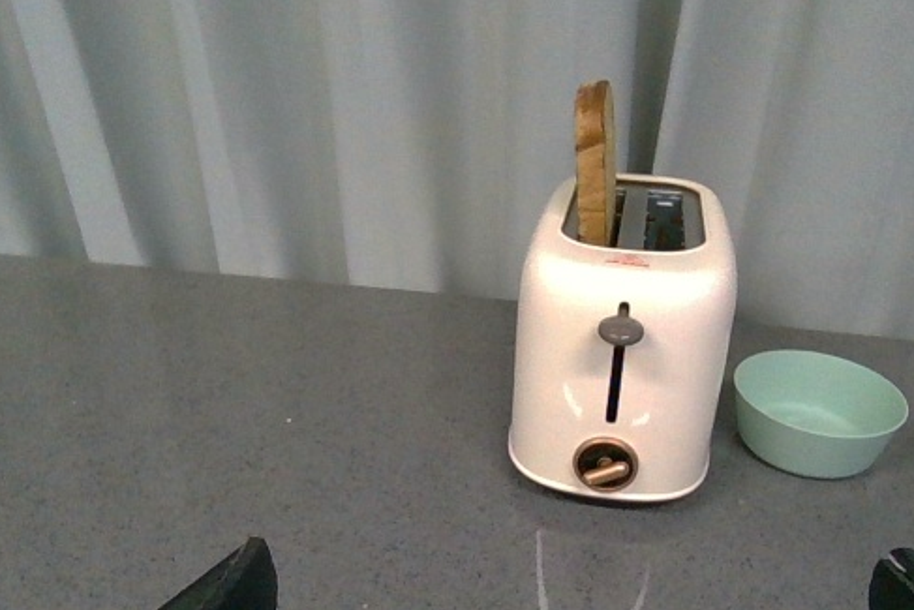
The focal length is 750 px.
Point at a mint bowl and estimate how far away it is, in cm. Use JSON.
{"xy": [821, 415], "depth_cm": 59.0}
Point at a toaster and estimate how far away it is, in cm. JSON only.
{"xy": [624, 321], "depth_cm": 38.8}
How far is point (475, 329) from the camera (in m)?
0.72
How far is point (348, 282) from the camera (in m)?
0.81
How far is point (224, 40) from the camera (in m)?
0.66
